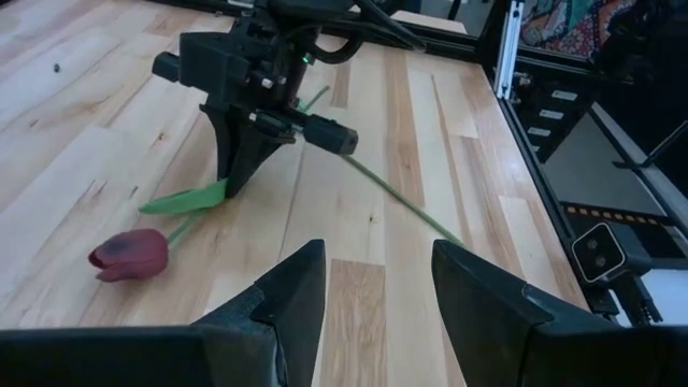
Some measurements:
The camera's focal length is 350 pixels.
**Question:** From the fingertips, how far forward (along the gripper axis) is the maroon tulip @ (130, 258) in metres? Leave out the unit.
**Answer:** 0.111

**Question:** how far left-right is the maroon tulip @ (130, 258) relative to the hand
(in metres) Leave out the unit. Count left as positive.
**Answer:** 0.159

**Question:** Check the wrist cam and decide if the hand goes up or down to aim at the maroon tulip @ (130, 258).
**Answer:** down

